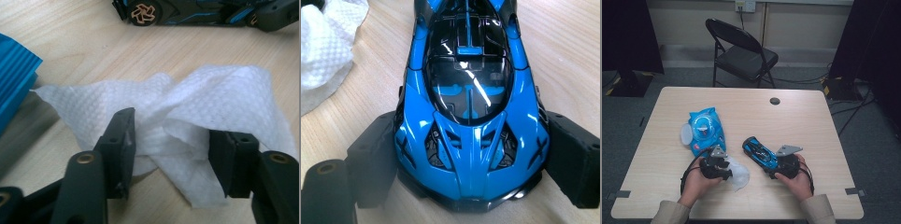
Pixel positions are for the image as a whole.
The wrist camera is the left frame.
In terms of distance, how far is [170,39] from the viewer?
0.480 ft

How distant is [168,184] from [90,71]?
8.2 centimetres

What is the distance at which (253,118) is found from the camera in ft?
0.278

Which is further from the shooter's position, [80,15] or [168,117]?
[80,15]

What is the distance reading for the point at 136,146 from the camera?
0.309ft

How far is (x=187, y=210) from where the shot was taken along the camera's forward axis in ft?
0.331

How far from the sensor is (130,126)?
0.277 feet

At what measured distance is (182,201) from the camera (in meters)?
0.102

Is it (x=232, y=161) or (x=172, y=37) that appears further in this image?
(x=172, y=37)

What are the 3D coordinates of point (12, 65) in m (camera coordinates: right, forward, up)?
(-0.055, 0.081, 0.018)

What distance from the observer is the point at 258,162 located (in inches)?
2.61

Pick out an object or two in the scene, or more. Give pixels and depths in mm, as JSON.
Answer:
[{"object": "crumpled wipe", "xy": [214, 107], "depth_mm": 85}]

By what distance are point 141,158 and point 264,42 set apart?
136 millimetres

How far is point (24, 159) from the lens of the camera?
10.3 centimetres

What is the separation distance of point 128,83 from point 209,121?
48 millimetres

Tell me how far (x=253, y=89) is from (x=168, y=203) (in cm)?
6.9

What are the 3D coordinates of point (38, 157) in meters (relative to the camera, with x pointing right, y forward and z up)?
(-0.057, 0.104, -0.023)

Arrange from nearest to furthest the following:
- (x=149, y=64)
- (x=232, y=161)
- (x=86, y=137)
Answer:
(x=232, y=161)
(x=86, y=137)
(x=149, y=64)
